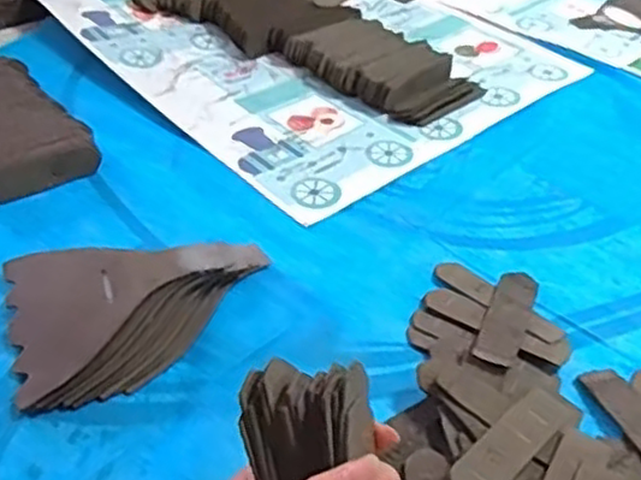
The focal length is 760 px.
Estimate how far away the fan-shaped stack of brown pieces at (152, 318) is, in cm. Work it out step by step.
Opposite edges: (5, 291), (268, 264)
Real size ≈ 16.7 cm
Size in the image = √((268 - 5)² + (291 - 264)²) = 264 px
Distance from the camera = focal length × real size / size in the image = 760 × 16.7 / 264 = 48.1 cm
